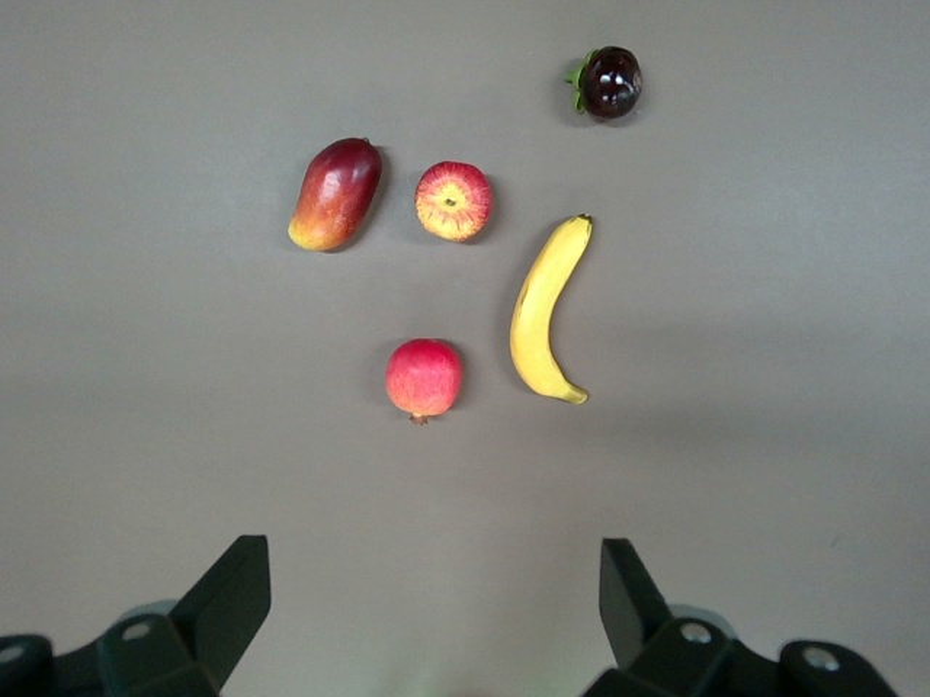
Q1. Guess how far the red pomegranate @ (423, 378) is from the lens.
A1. It's roughly 54.4cm from the lens.

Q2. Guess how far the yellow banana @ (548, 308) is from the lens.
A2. It's roughly 55.7cm from the lens.

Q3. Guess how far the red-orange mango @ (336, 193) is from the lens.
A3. It's roughly 53.4cm from the lens.

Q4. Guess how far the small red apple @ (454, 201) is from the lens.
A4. It's roughly 51.7cm from the lens.

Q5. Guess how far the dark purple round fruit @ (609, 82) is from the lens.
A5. It's roughly 50.0cm from the lens.

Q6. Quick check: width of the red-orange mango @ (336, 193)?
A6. About 6.5cm, judging by the image.

